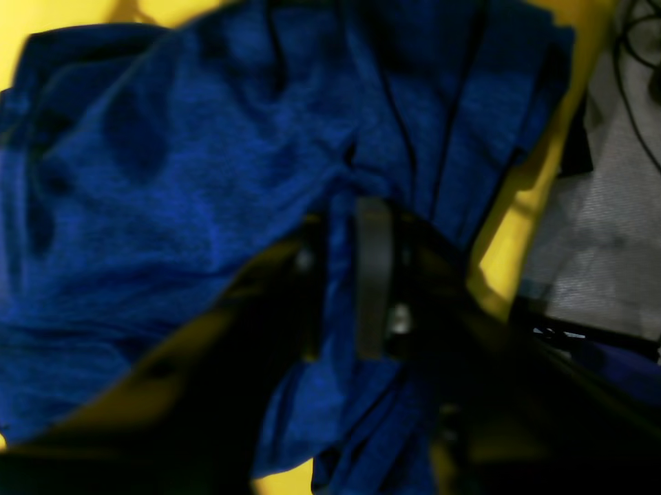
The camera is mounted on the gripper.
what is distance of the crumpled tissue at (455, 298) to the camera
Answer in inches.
not in view
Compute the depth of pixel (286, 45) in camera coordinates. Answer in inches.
5.6
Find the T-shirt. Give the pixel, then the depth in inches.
(186, 172), 5.8 inches
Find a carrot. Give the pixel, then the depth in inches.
not in the image
